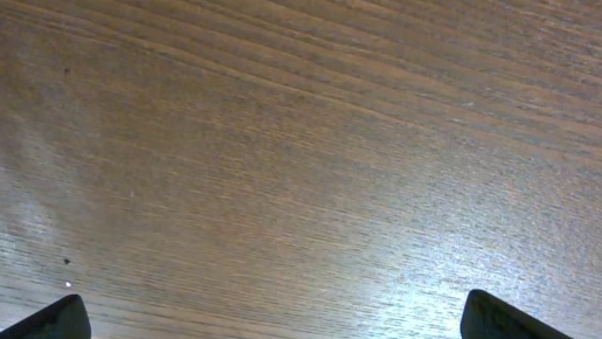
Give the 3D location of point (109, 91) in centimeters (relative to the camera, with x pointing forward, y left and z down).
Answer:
(17.4, 9.1, -3.7)

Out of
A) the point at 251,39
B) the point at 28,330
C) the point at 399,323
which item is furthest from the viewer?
the point at 399,323

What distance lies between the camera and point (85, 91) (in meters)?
0.17

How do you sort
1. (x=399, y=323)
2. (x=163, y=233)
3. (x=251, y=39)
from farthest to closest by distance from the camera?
(x=399, y=323) > (x=163, y=233) > (x=251, y=39)

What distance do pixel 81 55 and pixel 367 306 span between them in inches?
7.87

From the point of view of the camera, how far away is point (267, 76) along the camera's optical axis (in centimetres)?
17.5

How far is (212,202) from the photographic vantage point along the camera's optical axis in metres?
0.20

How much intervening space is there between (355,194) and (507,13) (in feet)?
0.34

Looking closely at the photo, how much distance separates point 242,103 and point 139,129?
0.05 m

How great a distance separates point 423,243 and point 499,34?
10.8cm

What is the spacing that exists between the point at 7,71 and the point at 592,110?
10.83 inches

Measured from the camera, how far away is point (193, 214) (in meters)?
0.20

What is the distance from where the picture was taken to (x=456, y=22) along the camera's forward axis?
170 mm

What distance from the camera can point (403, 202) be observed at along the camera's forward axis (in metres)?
0.20

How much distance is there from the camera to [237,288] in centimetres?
21.5

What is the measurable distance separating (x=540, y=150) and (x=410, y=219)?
70 millimetres

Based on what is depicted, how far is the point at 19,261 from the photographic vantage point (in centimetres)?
20.5

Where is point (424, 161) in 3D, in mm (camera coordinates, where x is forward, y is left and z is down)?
(192, -61, -4)

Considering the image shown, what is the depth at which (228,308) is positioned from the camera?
0.22 m

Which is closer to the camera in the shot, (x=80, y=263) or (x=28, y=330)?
(x=28, y=330)

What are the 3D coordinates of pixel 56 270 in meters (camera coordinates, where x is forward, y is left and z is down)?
(0.208, 0.141, 0.058)

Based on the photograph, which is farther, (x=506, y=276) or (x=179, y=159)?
(x=506, y=276)

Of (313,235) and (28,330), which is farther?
(313,235)
